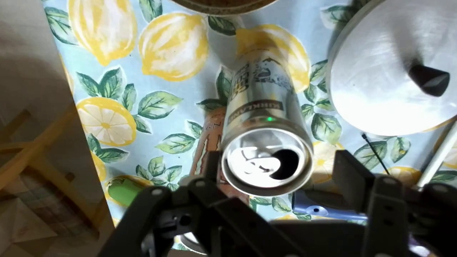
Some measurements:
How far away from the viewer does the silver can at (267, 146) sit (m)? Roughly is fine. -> 0.15 meters
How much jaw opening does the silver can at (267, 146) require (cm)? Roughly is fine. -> 5 centimeters
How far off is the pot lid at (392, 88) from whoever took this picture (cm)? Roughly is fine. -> 26 centimeters
